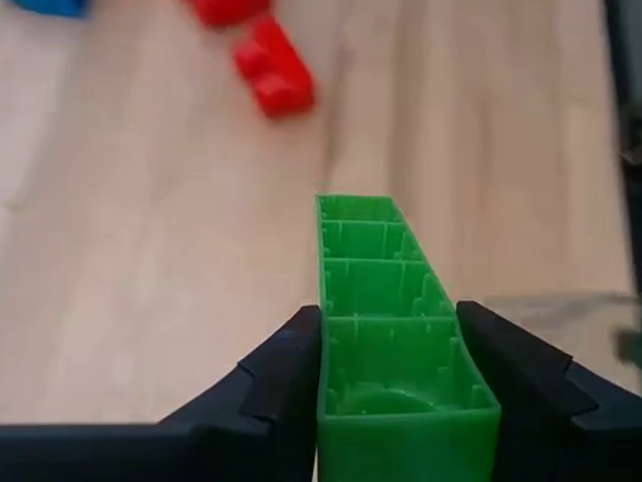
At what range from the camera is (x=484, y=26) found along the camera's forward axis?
0.388m

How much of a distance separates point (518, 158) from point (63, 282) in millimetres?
324

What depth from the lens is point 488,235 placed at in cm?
32.4

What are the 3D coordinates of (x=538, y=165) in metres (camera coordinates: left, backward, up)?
(-0.166, -0.348, 0.058)

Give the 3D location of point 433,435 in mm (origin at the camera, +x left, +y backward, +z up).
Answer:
(-18, -72, -31)

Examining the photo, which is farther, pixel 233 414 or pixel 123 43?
pixel 123 43

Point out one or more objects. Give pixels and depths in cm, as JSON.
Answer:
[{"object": "long green block", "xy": [379, 289], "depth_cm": 11.5}]

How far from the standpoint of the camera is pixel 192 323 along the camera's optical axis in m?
0.283

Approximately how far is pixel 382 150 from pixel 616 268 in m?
0.190

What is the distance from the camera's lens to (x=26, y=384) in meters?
0.264

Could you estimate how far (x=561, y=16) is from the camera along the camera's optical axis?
0.403 meters

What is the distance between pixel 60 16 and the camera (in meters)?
0.346

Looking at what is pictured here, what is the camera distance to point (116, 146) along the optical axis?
12.47 inches

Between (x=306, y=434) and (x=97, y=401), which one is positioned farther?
(x=97, y=401)

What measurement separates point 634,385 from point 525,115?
0.212 meters

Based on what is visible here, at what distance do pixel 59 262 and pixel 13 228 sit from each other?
1.46 inches

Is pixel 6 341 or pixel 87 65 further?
pixel 87 65

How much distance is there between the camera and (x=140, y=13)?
1.165 ft
